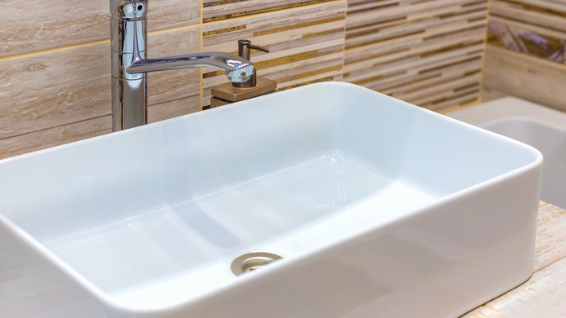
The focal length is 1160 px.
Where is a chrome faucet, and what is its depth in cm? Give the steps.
Position in the image: (139, 62)
Edge pixels: (111, 44), (243, 81)
Size in the image = √((243 − 111)² + (81 − 44)²) = 137 px
Physical size ≈ 17.6 cm
Depth = focal length × physical size ÷ size in the image = 1160 × 17.6 ÷ 137 = 149.0 cm
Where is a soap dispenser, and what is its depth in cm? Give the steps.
Position in the image: (243, 87)
Edge pixels: (214, 107), (267, 50)
Size in the image = √((267 − 214)² + (107 − 50)²) = 78 px
Physical size ≈ 10.8 cm
Depth = focal length × physical size ÷ size in the image = 1160 × 10.8 ÷ 78 = 160.6 cm
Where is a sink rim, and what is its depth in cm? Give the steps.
Position in the image: (244, 278)
Edge pixels: (11, 233), (541, 160)
Size in the image = √((541 − 11)² + (233 − 160)²) = 535 px
Physical size ≈ 56.7 cm
Depth = focal length × physical size ÷ size in the image = 1160 × 56.7 ÷ 535 = 122.9 cm
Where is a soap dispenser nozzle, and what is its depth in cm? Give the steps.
Position in the image: (246, 55)
Edge pixels: (246, 87), (249, 40)
Size in the image = √((249 − 246)² + (87 − 40)²) = 47 px
Physical size ≈ 6.5 cm
Depth = focal length × physical size ÷ size in the image = 1160 × 6.5 ÷ 47 = 160.4 cm
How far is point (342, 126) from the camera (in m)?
1.681
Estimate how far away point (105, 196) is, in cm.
146.9
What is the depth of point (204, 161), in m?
1.554
